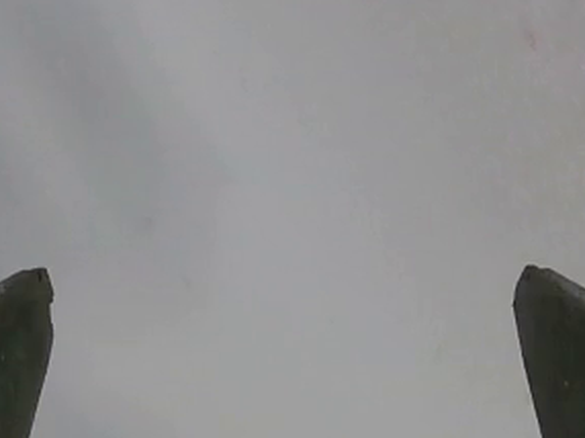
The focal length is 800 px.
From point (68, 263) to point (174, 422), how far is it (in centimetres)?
7.8

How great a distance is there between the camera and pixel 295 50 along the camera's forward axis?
274 mm

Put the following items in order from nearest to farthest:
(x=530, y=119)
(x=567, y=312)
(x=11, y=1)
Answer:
(x=567, y=312)
(x=11, y=1)
(x=530, y=119)

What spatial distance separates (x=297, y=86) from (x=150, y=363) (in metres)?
0.121

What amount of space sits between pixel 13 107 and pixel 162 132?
0.171ft

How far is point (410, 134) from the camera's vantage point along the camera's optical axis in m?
0.286

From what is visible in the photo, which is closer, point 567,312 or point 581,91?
point 567,312

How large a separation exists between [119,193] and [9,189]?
3.9 centimetres

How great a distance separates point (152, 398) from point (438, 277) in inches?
4.76

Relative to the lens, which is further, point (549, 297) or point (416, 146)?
point (416, 146)

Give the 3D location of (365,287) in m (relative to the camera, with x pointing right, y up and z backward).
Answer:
(0.027, -0.026, -0.304)

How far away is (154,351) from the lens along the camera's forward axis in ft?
1.014

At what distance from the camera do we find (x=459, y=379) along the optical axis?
1.049ft

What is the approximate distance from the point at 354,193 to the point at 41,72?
0.387 ft

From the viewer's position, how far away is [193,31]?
10.64 inches

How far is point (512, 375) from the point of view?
12.70 inches

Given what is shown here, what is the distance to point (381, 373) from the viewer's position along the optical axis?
31.7cm

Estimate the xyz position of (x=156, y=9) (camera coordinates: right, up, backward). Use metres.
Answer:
(-0.046, 0.071, -0.267)

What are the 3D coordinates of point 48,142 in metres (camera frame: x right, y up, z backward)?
(-0.086, 0.027, -0.280)

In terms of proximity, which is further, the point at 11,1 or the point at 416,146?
the point at 416,146

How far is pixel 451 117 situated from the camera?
284 millimetres

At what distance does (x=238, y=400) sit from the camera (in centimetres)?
31.8

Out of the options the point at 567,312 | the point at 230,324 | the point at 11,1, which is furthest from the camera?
the point at 230,324
